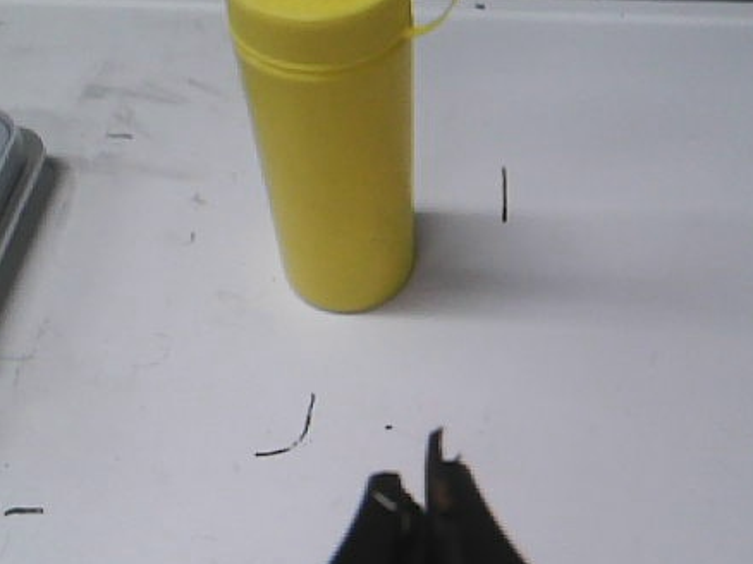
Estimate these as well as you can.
1. Do I correct left or right to get aligned with the seasoning near x=329, y=136?
left
2. Along the direction of approach, how far does the seasoning near x=329, y=136 lie ahead of the tips? Use centimeters. A rough figure will do. Leave out the unit.
20
